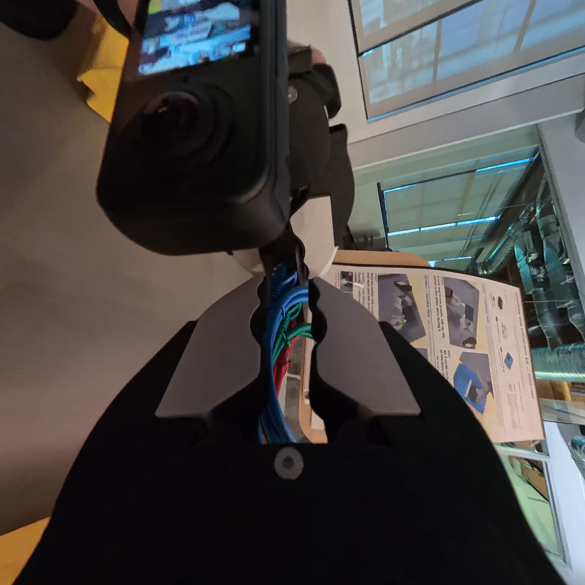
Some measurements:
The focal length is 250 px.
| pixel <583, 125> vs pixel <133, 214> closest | pixel <133, 214> |
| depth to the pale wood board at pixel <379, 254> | 0.47 m |
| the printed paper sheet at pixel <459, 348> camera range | 0.42 m |
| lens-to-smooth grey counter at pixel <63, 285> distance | 0.23 m |
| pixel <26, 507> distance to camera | 0.20 m |
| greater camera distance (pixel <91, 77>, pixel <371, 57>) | pixel <371, 57> |
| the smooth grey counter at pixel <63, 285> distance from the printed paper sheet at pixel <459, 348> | 0.55 m |
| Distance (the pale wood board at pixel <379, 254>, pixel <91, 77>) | 0.45 m |
